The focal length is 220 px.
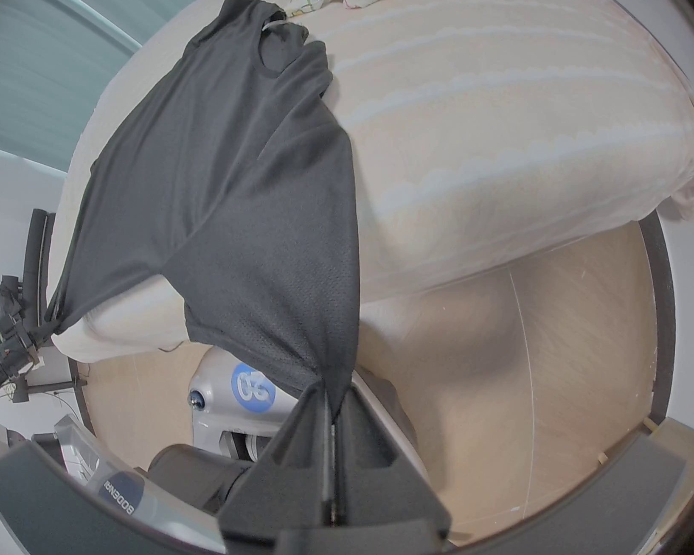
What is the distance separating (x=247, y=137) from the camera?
6.05 inches

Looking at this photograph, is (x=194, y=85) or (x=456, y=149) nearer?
(x=456, y=149)

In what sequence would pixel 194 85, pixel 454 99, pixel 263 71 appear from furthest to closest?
1. pixel 194 85
2. pixel 263 71
3. pixel 454 99

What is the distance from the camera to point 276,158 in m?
0.138

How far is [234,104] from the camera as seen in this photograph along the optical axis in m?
0.168

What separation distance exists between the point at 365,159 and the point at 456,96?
0.308 ft

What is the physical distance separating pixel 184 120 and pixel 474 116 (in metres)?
0.320

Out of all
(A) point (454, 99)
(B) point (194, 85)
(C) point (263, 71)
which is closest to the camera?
(A) point (454, 99)

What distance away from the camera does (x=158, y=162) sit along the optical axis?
199 millimetres

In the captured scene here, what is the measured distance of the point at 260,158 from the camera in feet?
0.480

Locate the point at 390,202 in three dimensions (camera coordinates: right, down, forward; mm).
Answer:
(30, -51, 146)

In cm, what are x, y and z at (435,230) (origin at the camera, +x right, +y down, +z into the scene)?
(6.3, -3.3, 15.0)

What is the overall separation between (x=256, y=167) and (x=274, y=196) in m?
0.031

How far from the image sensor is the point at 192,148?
0.597 feet

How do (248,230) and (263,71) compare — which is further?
(263,71)

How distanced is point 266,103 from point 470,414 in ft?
2.166

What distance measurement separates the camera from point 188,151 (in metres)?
0.184

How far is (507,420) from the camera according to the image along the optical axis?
41.5 centimetres

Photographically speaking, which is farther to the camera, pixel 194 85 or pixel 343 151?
pixel 194 85

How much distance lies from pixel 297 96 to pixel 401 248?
151 mm

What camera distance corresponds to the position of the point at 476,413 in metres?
0.435

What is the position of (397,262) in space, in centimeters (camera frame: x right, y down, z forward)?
(3.8, -1.1, 16.2)
